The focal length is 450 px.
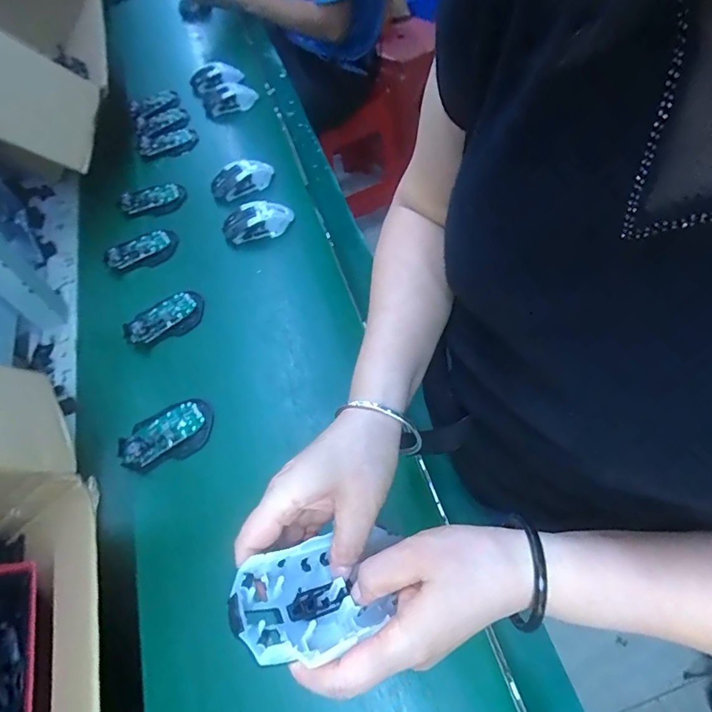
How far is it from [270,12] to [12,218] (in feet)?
2.890

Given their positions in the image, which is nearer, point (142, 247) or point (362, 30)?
point (142, 247)

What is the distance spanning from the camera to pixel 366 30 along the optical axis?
4.028ft

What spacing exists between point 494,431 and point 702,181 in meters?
0.226

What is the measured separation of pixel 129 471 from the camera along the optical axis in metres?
0.540

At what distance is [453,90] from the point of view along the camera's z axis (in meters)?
0.261

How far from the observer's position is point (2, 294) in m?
0.605

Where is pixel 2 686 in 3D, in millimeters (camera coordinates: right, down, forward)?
(-292, 272, 369)

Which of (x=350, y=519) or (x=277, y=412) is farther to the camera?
(x=277, y=412)

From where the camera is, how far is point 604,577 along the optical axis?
0.233 metres

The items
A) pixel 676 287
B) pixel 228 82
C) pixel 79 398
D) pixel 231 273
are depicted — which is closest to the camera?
pixel 676 287

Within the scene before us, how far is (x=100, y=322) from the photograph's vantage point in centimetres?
67.1

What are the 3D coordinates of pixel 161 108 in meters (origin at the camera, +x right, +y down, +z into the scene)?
(-0.409, -0.522, 0.944)

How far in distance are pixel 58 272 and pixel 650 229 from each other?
2.666ft

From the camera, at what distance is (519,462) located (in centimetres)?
33.9

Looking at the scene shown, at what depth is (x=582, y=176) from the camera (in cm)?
21.0

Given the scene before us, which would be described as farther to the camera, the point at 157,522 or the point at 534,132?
the point at 157,522

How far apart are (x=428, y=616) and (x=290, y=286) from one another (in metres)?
0.536

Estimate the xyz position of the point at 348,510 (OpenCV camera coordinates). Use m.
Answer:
(-0.004, 0.090, 0.261)

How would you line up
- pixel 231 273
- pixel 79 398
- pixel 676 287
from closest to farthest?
1. pixel 676 287
2. pixel 79 398
3. pixel 231 273

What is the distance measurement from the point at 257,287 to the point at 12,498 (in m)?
0.399

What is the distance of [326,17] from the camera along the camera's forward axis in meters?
1.155

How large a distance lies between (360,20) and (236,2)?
320mm
